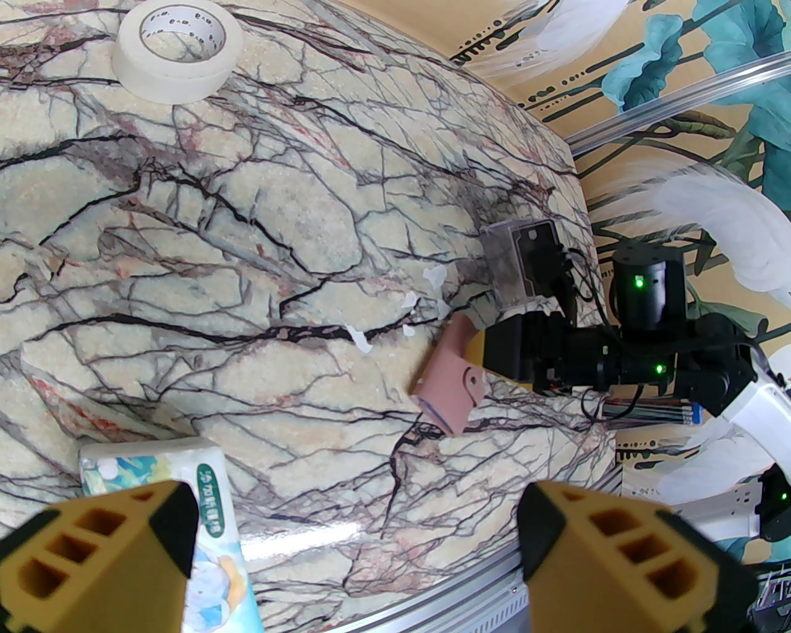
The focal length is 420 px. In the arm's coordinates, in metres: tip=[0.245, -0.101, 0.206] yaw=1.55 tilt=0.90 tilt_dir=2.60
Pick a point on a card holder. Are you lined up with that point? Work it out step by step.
Card holder: at (447, 384)
Going straight down, the gripper lands at: (194, 444)
Error right in the image ≈ 0.243 m
Error up in the image ≈ 0.048 m
Image right, in the arm's axes = (cos(yaw), sin(yaw)) = (cos(1.55), sin(1.55)) = (0.021, 1.000)
Image up, in the arm's axes = (-sin(yaw), cos(yaw)) = (-1.000, 0.021)
Move = error right × image right + error up × image up = 0.243 × (0.021, 1.000) + 0.048 × (-1.000, 0.021) = (-0.043, 0.244) m
Goal = tip + move = (0.245, -0.101) + (-0.043, 0.244) = (0.202, 0.143) m
Distance to move = √((-0.043)² + 0.244²) = 0.248 m
Lined up (within 0.02 m)? 0.248 ≥ 0.02, so no
